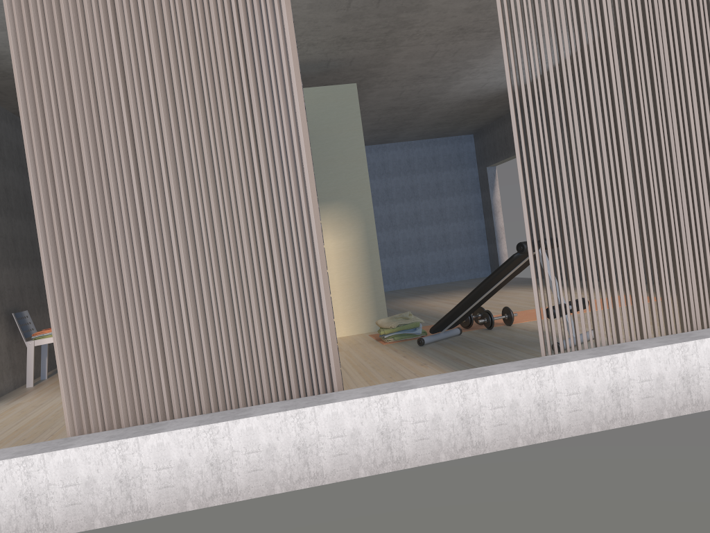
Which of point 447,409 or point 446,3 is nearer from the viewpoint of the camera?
point 447,409

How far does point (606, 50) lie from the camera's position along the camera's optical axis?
285 cm

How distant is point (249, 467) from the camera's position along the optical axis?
236 cm

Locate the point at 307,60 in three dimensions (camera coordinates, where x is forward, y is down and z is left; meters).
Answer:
(6.06, -2.03, 0.47)

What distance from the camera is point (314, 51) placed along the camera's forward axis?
19.2ft

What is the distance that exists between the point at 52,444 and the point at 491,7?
188 inches

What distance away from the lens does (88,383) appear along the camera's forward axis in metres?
2.47

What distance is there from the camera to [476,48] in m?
6.42

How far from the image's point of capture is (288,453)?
2383 mm

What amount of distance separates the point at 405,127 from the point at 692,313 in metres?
7.83

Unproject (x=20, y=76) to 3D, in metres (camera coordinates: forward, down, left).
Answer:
(2.43, -0.75, 1.32)

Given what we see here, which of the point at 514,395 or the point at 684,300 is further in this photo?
the point at 684,300

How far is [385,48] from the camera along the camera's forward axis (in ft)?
19.8

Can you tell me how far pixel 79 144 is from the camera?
8.12ft

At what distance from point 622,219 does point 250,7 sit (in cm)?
190

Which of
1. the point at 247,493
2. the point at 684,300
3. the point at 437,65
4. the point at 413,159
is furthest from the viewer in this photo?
the point at 413,159

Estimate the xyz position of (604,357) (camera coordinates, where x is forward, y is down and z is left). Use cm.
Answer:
(259, 38, -105)

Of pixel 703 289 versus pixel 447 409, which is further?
pixel 703 289

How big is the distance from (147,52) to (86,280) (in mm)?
951

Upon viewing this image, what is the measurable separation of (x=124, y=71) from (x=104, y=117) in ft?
0.69

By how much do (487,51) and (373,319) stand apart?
123 inches

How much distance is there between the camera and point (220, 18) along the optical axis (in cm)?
254

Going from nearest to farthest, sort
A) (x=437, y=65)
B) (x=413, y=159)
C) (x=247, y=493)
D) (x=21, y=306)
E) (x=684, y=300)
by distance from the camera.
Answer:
(x=247, y=493) < (x=684, y=300) < (x=21, y=306) < (x=437, y=65) < (x=413, y=159)
